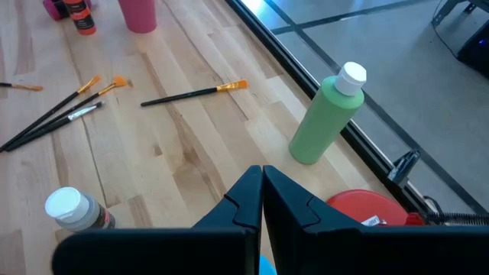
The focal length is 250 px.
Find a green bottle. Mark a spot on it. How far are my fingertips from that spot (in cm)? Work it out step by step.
Where the fingertips would meet: at (267, 178), depth ~ 10.9 cm
Green bottle: at (338, 98), depth ~ 26.7 cm
Forward = object depth - fingertip depth = 26.7 - 10.9 = 15.8 cm
Right of the fingertips ~ 9.2 cm
Down from the fingertips ~ -5.9 cm
Distance = sqrt(forward**2 + right**2 + down**2) = sqrt(15.8**2 + 9.2**2 + (-5.9)**2) = 19.2 cm
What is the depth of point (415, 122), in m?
1.62
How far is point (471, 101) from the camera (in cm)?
179.5
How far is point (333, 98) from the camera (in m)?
0.27
